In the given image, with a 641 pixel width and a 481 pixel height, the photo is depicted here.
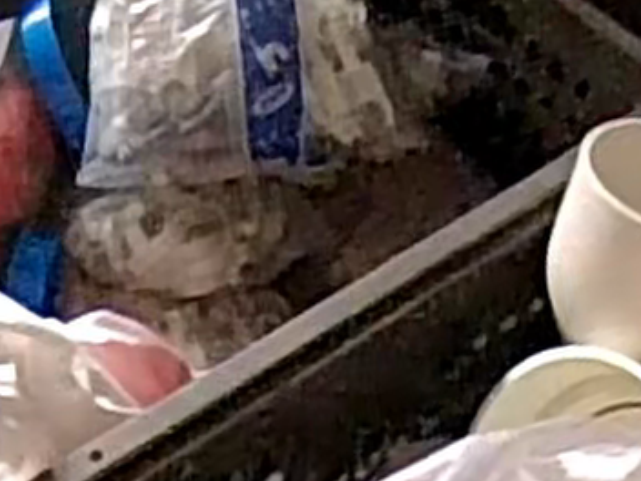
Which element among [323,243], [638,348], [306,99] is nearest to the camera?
[638,348]

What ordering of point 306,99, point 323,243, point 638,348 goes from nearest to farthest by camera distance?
point 638,348 → point 306,99 → point 323,243

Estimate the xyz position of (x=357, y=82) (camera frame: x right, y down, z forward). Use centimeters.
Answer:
(2.1, -8.9, 80.0)

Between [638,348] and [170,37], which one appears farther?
[170,37]

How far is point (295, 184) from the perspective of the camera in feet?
2.89

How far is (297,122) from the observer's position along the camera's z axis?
0.80 m

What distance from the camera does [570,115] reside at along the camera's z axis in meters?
0.86

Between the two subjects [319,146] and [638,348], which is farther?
[319,146]

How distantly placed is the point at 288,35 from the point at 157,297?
173 millimetres

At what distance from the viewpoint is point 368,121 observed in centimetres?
79.6

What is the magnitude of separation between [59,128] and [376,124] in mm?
193

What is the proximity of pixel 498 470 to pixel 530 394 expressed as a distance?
1.111 feet

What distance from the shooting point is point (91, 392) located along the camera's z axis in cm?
63.7

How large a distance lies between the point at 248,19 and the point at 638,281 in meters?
0.27

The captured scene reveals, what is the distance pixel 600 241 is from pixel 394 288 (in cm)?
10.1

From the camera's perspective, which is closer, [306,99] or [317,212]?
[306,99]

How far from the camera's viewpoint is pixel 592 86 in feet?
2.76

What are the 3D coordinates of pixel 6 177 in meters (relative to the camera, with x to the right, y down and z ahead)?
(-0.184, -0.037, 0.818)

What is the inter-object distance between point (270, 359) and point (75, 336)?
0.09 m

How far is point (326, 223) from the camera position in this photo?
0.88 m

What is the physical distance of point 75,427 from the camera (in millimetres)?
610

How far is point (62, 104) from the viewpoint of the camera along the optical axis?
83.9cm

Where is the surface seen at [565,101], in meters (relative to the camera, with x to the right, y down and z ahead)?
(0.147, -0.084, 0.858)
